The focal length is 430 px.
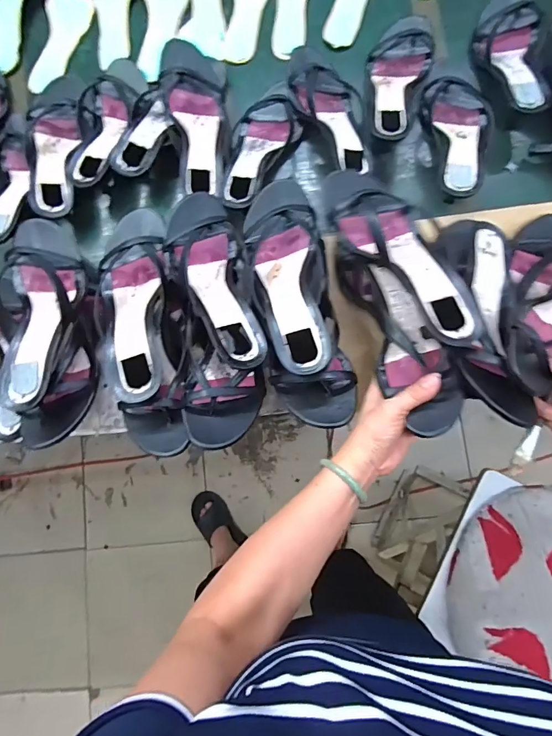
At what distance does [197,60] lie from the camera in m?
0.629

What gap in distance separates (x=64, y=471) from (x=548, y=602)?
1.312m

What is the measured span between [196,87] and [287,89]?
133 mm

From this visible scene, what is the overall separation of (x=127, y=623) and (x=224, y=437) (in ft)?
3.723

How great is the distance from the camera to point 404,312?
48.8 centimetres

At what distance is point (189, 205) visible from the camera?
55.6cm

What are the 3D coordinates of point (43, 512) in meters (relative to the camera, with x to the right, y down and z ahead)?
(-0.743, 0.460, 1.366)

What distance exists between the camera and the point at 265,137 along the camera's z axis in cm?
64.8

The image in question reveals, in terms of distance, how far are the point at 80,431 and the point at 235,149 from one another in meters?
0.466

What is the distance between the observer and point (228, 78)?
678 millimetres

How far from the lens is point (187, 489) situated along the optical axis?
132.6cm

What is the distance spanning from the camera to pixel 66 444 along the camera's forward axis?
1390 millimetres

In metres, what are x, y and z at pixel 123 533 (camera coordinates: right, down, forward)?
(-0.476, 0.516, 1.331)

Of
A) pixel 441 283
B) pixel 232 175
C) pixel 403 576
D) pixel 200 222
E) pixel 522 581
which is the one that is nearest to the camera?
pixel 441 283

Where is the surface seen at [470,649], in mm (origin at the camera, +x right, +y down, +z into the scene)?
(299, 433, 659)

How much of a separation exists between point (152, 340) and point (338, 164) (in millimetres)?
343

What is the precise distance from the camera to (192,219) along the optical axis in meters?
0.537

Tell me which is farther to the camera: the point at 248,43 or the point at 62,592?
the point at 62,592

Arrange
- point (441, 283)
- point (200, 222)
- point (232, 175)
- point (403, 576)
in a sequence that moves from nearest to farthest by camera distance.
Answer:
point (441, 283)
point (200, 222)
point (232, 175)
point (403, 576)

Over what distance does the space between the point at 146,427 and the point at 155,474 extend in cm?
92.6

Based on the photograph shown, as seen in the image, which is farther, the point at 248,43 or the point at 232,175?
the point at 248,43

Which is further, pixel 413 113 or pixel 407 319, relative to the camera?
pixel 413 113

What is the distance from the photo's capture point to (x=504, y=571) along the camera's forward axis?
66.2 centimetres
